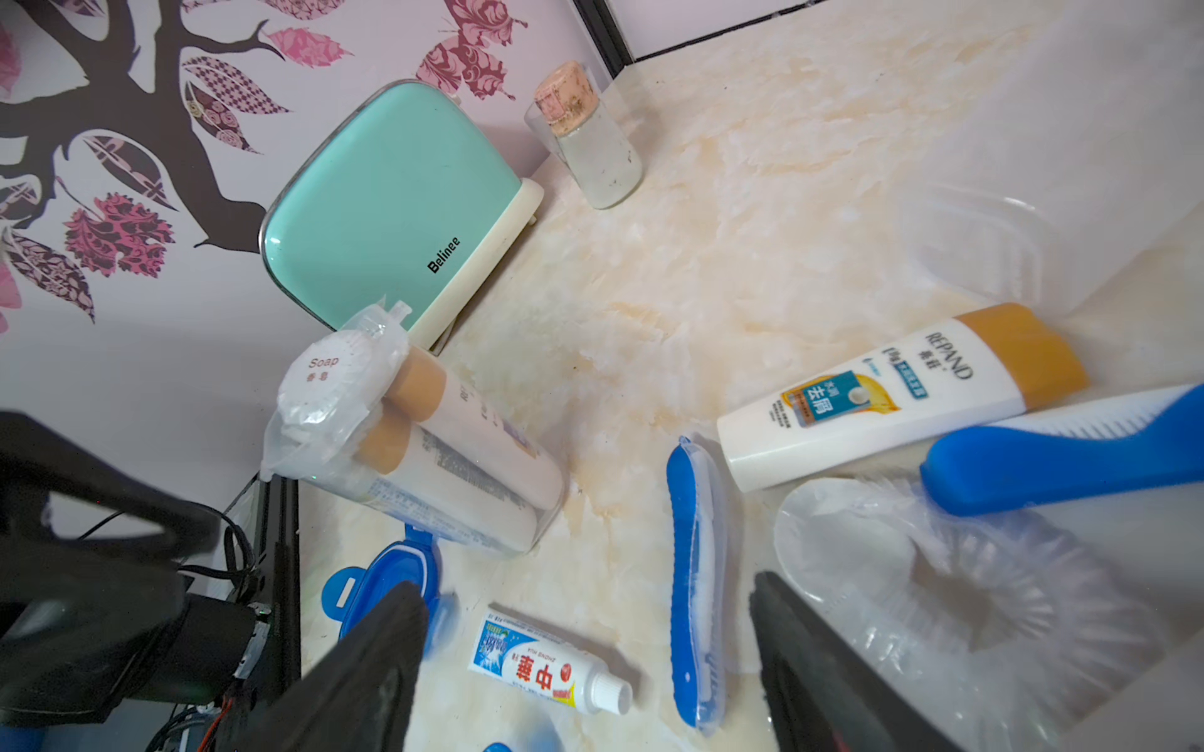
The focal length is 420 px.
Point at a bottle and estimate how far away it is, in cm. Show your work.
Pixel: (988, 364)
Opposite edges: (885, 346), (913, 440)
Span in pixels = √((913 - 885)² + (440 - 346)²) = 98 px
Real span ≈ 3.7 cm
Distance = focal length · real span / span in pixels = 420 · 3.7 / 98 = 15.9 cm
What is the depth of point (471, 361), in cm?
41.9
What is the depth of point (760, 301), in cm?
25.5
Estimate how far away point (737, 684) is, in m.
0.161
